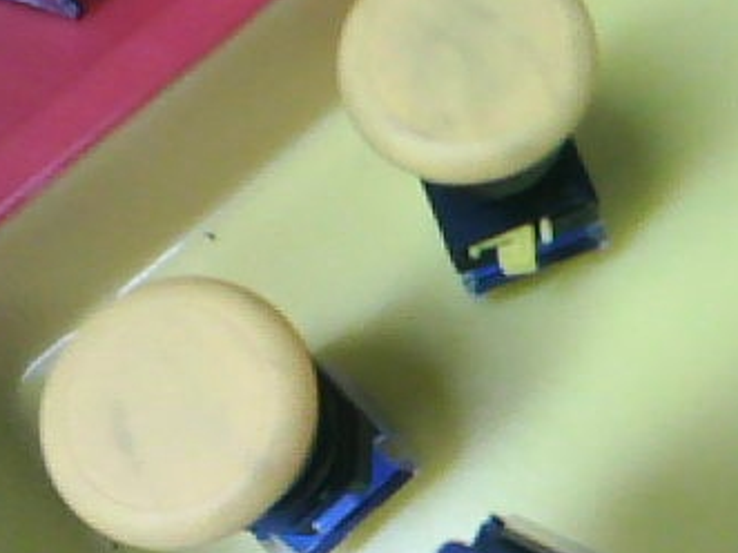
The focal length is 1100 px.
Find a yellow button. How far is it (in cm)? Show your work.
Pixel: (181, 391)
Opposite edges: (78, 513), (278, 313)
Apparent size = √((278 - 78)² + (513 - 313)²) = 283 px
Real size ≈ 3.8 cm
Distance = focal length · real size / apparent size = 1100 · 3.8 / 283 = 14.8 cm
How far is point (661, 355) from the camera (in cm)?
22.6
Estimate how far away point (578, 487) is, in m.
0.22
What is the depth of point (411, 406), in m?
0.23
